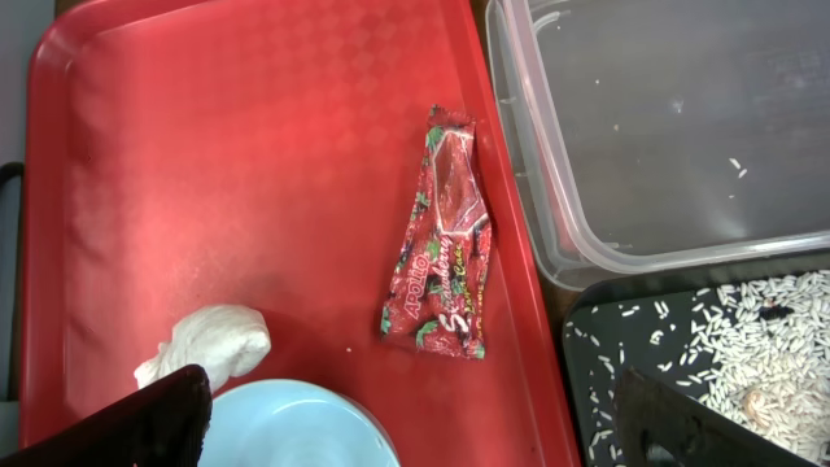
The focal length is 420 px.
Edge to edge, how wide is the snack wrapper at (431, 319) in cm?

4.6

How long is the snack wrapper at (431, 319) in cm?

13.2

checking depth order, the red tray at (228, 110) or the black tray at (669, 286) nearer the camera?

black tray

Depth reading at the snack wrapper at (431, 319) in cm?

22.3

